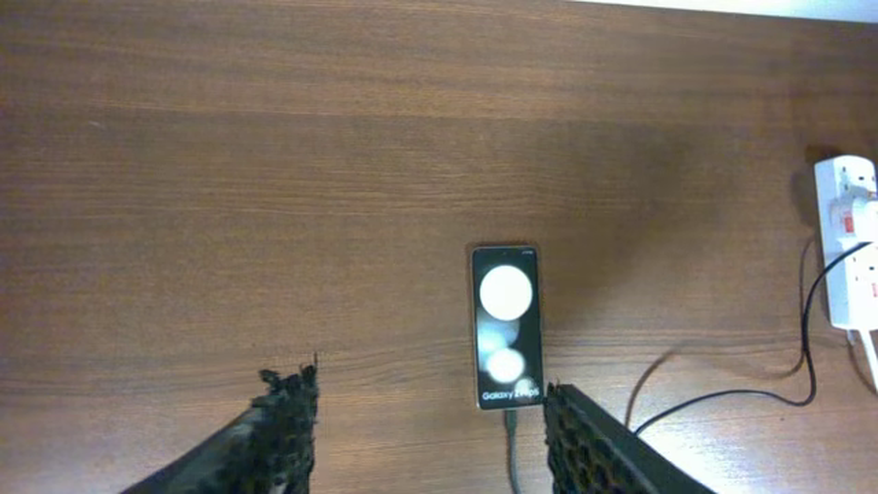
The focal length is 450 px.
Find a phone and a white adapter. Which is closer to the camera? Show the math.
Phone: pixel (508, 324), depth ≈ 46.1 cm
White adapter: pixel (845, 172), depth ≈ 53.2 cm
Comparison: 46.1 < 53.2
Closer to the camera: phone
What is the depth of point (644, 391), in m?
0.485
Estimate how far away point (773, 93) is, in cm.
55.4
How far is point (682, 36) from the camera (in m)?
0.540
